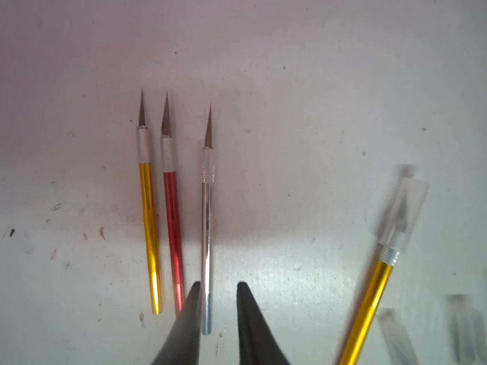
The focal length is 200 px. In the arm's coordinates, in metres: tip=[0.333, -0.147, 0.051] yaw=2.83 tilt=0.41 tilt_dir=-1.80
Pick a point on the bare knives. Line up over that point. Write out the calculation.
Bare knives: at (173, 227)
Going straight down, the gripper lands at: (220, 257)
Offset right in the image ≈ -0.030 m
Offset up in the image ≈ 0.019 m
Image right, in the arm's axes = (cos(yaw), sin(yaw)) = (cos(2.83), sin(2.83)) = (-0.952, 0.307)
Image up, in the arm's axes = (-sin(yaw), cos(yaw)) = (-0.307, -0.952)
Move = offset right × image right + offset up × image up = -0.030 × (-0.952, 0.307) + 0.019 × (-0.307, -0.952) = (0.023, -0.027) m
Goal = tip + move = (0.333, -0.147) + (0.023, -0.027) = (0.356, -0.174) m
Length of the move = √(0.023² + (-0.027)²) = 0.035 m
Already lined up (within 0.02 m)? 0.035 ≥ 0.02, so no
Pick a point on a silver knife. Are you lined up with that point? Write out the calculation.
Silver knife: at (206, 240)
Going straight down, the gripper lands at: (220, 257)
Offset right in the image ≈ -0.010 m
Offset up in the image ≈ 0.011 m
Image right, in the arm's axes = (cos(yaw), sin(yaw)) = (cos(2.83), sin(2.83)) = (-0.952, 0.307)
Image up, in the arm's axes = (-sin(yaw), cos(yaw)) = (-0.307, -0.952)
Move = offset right × image right + offset up × image up = -0.010 × (-0.952, 0.307) + 0.011 × (-0.307, -0.952) = (0.006, -0.014) m
Goal = tip + move = (0.333, -0.147) + (0.006, -0.014) = (0.339, -0.161) m
Length of the move = √(0.006² + (-0.014)²) = 0.015 m
Lined up (within 0.02 m)? 0.015 < 0.02, so yes
